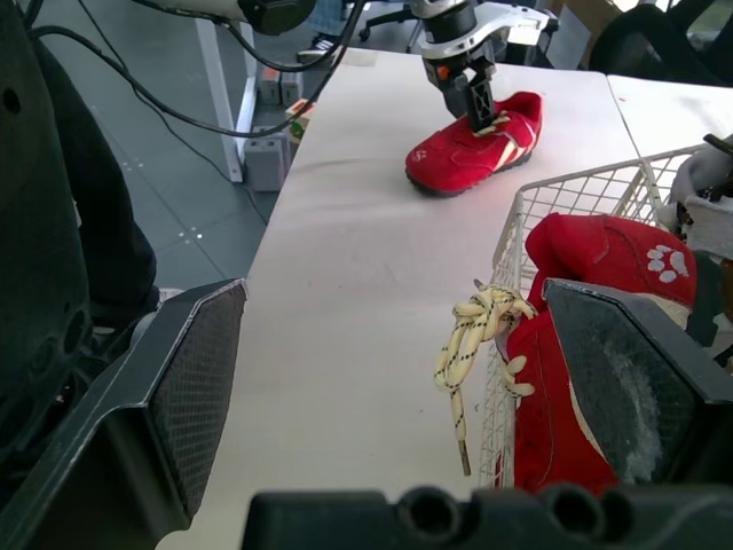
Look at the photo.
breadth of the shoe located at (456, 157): 6.5 cm
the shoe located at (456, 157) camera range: 42.5 cm
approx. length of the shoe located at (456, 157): 14.9 cm
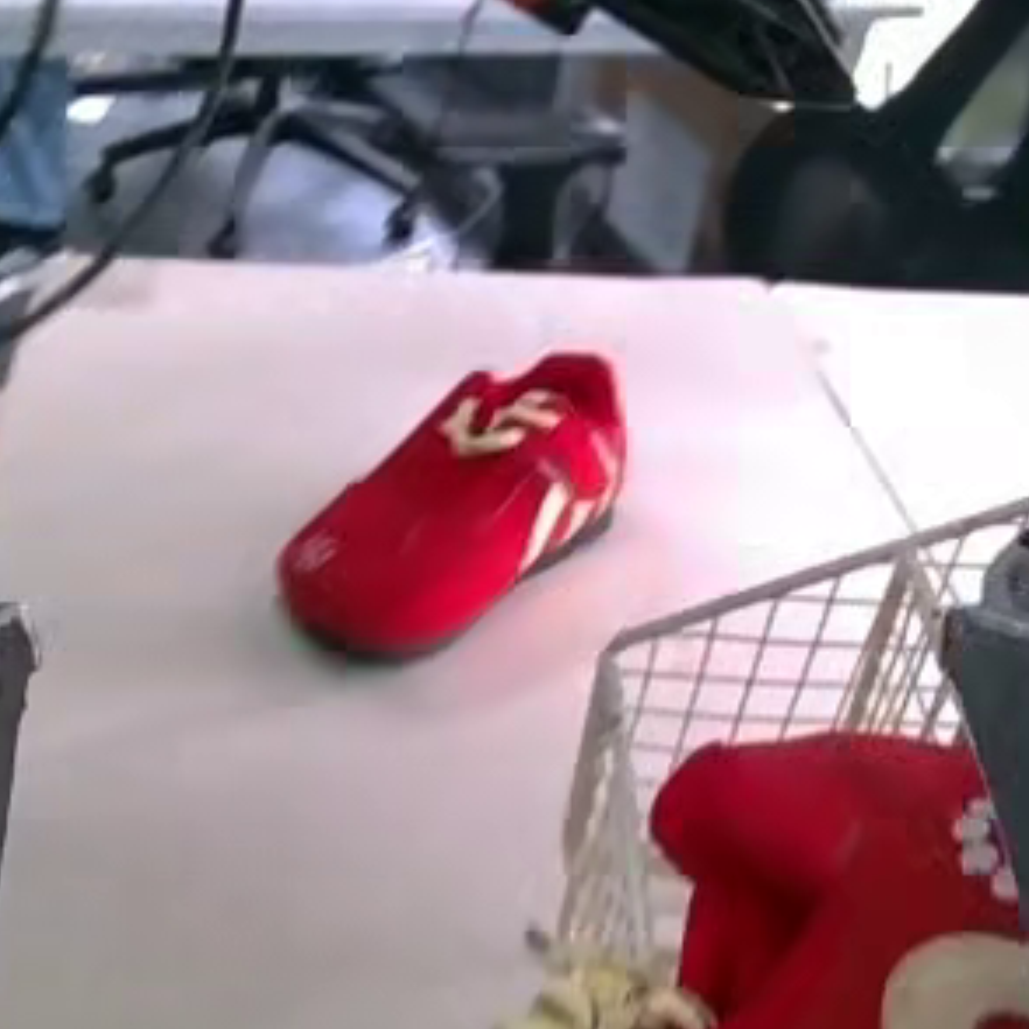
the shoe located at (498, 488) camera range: 48.1 cm
